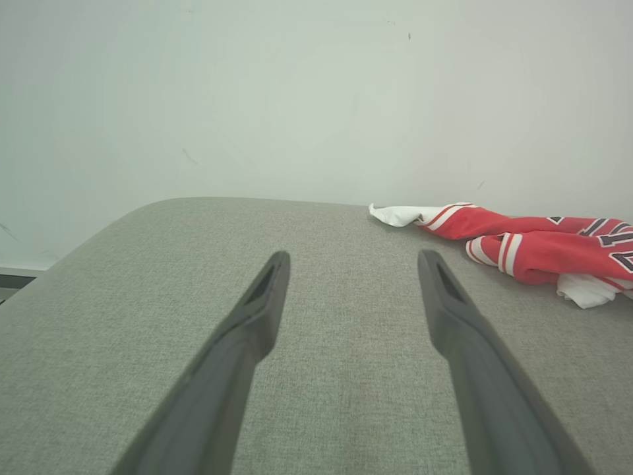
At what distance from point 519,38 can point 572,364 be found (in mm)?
547

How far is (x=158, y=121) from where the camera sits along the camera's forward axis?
2.031ft

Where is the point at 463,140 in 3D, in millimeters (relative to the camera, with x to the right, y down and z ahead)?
(280, -185, 584)

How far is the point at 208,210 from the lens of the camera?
1.517 ft

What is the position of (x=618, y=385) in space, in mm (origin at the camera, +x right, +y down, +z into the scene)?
(220, 108, 198)

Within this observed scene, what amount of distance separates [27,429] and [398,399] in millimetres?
227

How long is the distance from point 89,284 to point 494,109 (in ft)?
2.142

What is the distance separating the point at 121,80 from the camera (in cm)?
59.5

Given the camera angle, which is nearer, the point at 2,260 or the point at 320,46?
the point at 320,46

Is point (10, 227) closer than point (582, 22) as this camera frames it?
No

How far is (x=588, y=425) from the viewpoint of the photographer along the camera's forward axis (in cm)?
17.8

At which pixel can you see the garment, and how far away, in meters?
[587, 253], 0.245 meters

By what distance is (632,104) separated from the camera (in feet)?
1.721

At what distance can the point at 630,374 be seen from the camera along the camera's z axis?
205 millimetres

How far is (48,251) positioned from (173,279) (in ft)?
2.140

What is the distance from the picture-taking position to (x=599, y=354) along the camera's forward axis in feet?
0.722

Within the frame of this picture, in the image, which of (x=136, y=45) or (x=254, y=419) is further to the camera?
(x=136, y=45)

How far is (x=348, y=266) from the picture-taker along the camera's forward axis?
319 mm
